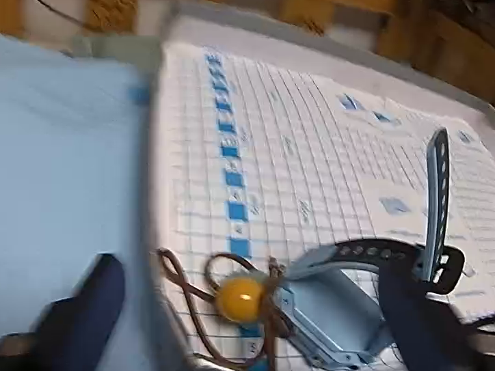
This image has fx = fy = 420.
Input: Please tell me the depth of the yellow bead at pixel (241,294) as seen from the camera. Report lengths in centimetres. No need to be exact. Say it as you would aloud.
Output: Fifteen centimetres
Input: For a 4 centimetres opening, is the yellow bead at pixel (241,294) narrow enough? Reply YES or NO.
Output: YES
